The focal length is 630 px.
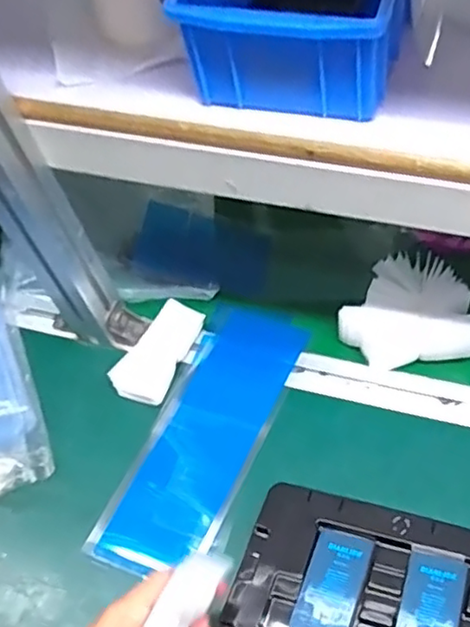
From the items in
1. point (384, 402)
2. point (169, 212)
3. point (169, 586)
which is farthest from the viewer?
point (169, 212)

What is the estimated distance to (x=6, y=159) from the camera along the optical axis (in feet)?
1.640

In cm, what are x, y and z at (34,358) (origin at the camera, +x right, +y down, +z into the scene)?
(-18.9, 4.9, 64.5)

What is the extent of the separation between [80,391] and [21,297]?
132 mm

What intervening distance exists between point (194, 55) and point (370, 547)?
35.2 cm

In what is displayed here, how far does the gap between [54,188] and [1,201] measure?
4.1 centimetres

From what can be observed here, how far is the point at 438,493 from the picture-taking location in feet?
1.608

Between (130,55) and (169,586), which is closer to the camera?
(169,586)

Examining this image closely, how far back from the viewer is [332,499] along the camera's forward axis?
47.2cm

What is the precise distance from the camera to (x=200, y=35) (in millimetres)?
423

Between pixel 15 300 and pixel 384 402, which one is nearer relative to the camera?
pixel 384 402

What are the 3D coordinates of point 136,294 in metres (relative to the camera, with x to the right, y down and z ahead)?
(-0.093, -0.013, 0.655)

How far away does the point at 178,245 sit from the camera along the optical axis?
68.9cm

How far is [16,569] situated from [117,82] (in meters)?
0.379

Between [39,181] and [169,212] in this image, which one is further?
[169,212]

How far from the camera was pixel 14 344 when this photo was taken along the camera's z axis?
65.2cm

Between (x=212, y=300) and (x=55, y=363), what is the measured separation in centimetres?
16.2

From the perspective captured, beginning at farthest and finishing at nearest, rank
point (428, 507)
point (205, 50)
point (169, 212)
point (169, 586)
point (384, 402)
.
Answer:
1. point (169, 212)
2. point (384, 402)
3. point (428, 507)
4. point (205, 50)
5. point (169, 586)

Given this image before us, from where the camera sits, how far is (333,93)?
413 mm

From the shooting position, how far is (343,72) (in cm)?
39.9

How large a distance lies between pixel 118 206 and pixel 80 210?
4.0 cm

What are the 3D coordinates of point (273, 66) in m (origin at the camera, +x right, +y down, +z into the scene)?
(0.028, -0.146, 0.418)

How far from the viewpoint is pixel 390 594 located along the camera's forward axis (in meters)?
0.418
